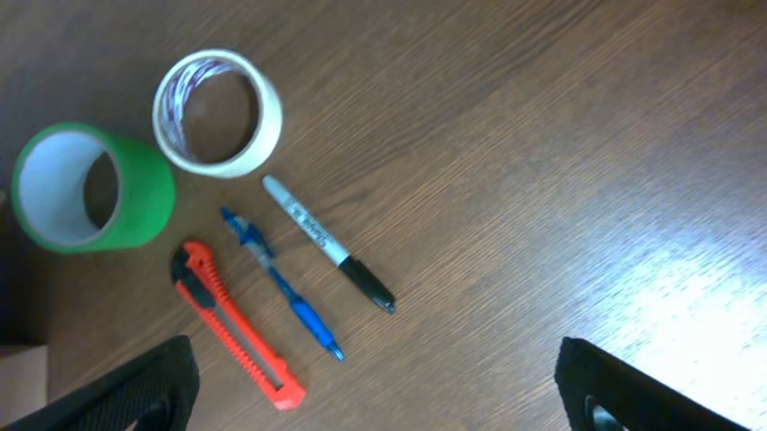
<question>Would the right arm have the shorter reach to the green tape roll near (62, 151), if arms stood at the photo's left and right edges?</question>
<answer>No</answer>
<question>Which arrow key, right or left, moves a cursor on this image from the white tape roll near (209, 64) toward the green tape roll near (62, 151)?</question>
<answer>Left</answer>
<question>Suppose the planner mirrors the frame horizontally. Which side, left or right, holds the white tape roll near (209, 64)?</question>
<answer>Right</answer>
